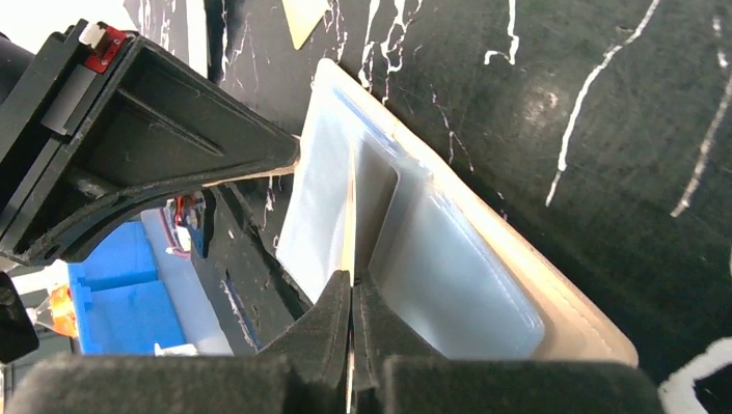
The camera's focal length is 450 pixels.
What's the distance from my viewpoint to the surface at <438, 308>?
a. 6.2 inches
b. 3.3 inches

a. 6.2 inches

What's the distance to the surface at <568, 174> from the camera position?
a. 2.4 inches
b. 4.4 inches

b. 4.4 inches

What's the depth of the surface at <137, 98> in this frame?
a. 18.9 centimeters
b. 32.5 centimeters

a. 18.9 centimeters

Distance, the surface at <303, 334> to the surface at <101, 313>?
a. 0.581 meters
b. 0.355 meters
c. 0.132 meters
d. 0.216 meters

a. 0.581 meters

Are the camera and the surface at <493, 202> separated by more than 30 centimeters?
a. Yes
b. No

b. No

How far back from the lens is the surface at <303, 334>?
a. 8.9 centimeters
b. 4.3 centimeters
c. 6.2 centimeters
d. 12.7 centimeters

a. 8.9 centimeters

